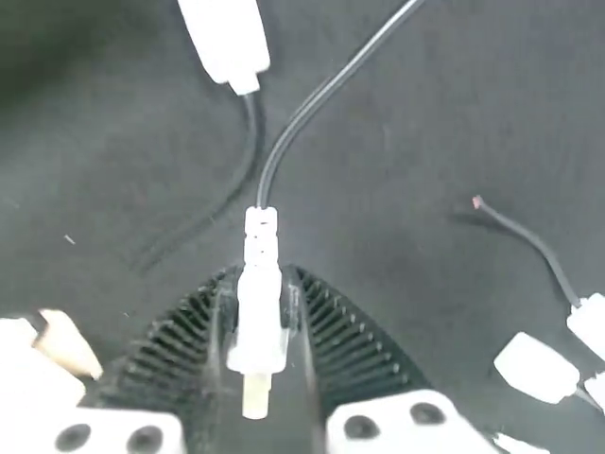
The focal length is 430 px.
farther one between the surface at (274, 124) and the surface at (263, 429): the surface at (263, 429)
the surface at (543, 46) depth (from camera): 0.213m
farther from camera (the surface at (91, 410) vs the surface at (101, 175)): the surface at (101, 175)
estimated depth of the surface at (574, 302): 0.272m
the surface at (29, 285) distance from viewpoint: 0.239m
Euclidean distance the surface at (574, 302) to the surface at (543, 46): 0.159m
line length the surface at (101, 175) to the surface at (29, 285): 0.079m
